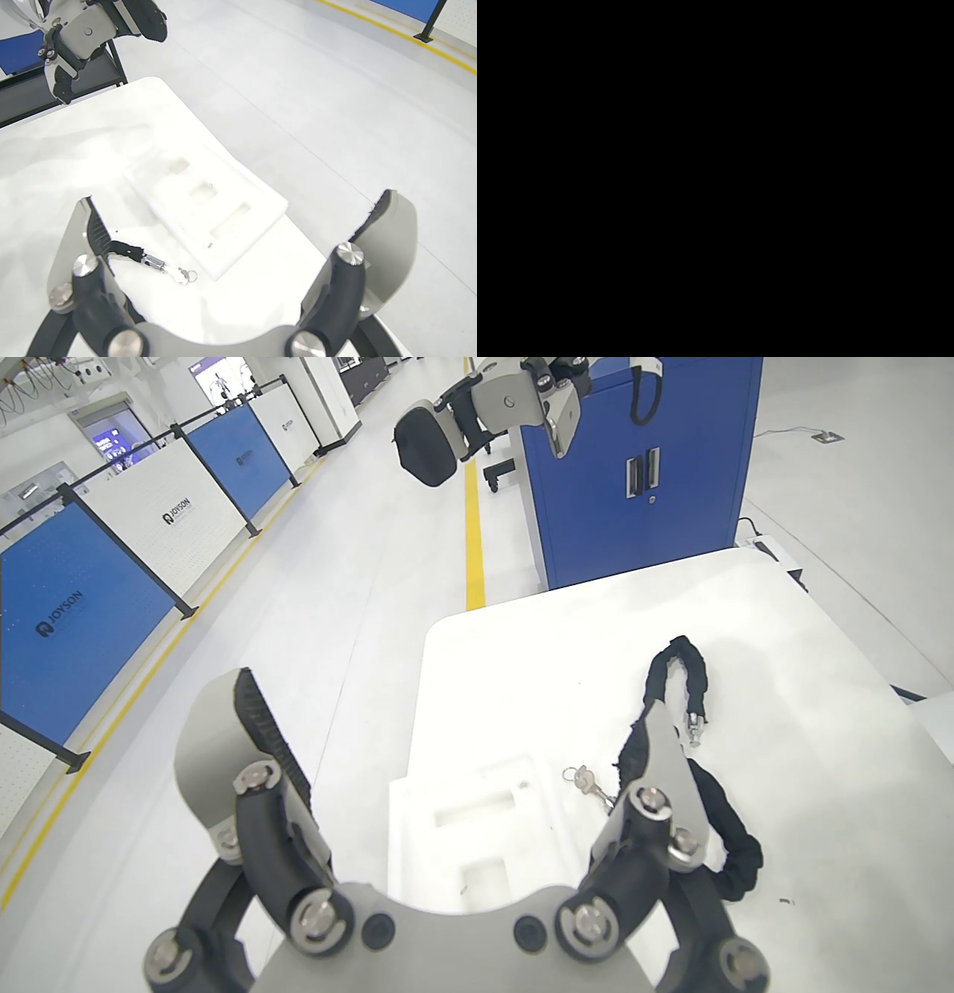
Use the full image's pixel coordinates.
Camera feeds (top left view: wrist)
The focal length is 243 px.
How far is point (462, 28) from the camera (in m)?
1.674
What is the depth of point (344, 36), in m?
2.048
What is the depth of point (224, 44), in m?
1.966
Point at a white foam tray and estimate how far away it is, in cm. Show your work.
Position in the image: (210, 209)
Opposite edges: (167, 230), (237, 162)
Apparent size = √((237 − 167)² + (230 − 162)²) = 98 px
Real size ≈ 20.7 cm
Distance = focal length × real size ÷ apparent size = 243 × 20.7 ÷ 98 = 51.3 cm
